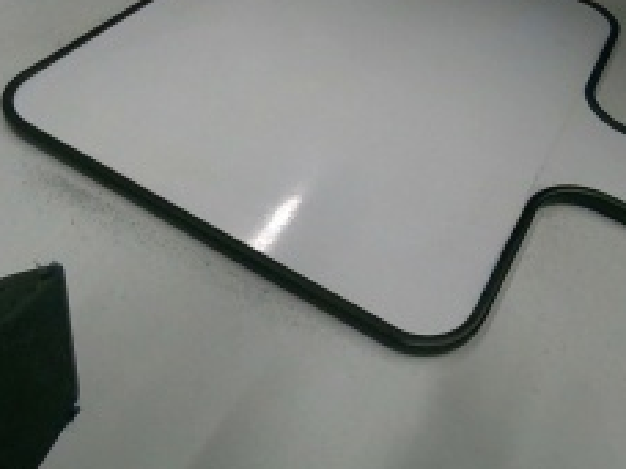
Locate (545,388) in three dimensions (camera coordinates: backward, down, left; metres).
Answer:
(-0.148, 0.039, -0.058)

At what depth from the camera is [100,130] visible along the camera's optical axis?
18.4 cm

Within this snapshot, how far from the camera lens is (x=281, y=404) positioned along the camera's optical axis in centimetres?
13.8

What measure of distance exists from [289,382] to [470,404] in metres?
0.04

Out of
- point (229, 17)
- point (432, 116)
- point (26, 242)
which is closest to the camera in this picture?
point (26, 242)

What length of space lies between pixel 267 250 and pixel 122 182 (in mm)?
47

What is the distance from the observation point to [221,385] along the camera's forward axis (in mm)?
139

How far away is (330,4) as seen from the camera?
24.2 centimetres

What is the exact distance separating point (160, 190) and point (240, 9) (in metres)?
0.10

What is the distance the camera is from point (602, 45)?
247 millimetres

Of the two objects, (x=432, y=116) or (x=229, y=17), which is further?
(x=229, y=17)

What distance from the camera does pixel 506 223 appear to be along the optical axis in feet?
0.58

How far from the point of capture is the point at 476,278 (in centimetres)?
16.4

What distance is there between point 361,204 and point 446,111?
56 mm

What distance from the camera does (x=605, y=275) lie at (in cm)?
17.3

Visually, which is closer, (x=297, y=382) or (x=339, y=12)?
(x=297, y=382)

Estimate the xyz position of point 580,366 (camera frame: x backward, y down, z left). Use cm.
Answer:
(-15.3, 3.4, -6.9)

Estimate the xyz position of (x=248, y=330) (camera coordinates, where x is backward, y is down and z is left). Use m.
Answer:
(-0.149, 0.024, 0.016)

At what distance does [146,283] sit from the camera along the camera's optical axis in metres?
0.15

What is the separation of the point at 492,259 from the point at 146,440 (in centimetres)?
10.3

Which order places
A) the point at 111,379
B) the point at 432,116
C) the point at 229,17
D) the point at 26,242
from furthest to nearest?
the point at 229,17, the point at 432,116, the point at 26,242, the point at 111,379

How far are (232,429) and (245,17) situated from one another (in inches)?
6.30

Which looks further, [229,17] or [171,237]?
[229,17]
